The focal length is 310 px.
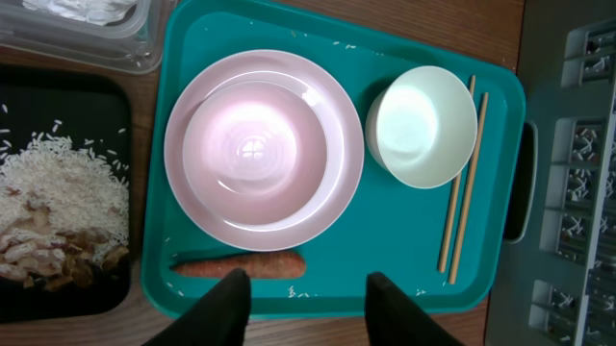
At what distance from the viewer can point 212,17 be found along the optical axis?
28.1 centimetres

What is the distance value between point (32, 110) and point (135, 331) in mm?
213

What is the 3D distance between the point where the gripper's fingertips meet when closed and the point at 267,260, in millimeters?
215

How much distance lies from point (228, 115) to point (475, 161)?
11.74 inches

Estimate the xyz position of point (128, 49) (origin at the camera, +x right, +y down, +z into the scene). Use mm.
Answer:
(-150, -103, 258)

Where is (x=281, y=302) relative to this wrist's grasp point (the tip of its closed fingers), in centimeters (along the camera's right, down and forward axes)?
(-2.8, 10.3, 23.6)

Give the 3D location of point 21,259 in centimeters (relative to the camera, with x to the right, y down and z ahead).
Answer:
(-23.2, 6.9, 25.0)

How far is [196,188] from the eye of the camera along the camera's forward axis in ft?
0.911

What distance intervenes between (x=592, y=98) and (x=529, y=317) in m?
0.258

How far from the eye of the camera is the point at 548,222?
35.7 centimetres

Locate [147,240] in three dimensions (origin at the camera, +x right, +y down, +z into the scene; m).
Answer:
(-0.141, 0.059, 0.273)

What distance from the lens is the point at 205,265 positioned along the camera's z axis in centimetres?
29.2

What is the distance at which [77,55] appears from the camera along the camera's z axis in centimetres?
25.1

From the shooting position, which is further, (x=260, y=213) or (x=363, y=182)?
(x=363, y=182)

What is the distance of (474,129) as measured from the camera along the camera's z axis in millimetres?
321

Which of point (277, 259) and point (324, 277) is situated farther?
point (324, 277)

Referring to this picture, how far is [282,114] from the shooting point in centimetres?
30.1

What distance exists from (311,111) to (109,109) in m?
0.176

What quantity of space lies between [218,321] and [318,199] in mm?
261

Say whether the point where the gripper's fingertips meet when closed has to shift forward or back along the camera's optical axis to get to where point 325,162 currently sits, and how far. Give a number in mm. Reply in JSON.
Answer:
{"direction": "forward", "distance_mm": 204}

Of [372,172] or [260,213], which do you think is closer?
[260,213]

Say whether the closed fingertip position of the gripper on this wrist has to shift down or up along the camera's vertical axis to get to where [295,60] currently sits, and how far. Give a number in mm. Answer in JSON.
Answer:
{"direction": "up", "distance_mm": 140}

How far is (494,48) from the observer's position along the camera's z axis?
377mm

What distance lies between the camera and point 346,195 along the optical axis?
1.061 ft

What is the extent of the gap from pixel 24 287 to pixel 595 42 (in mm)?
582
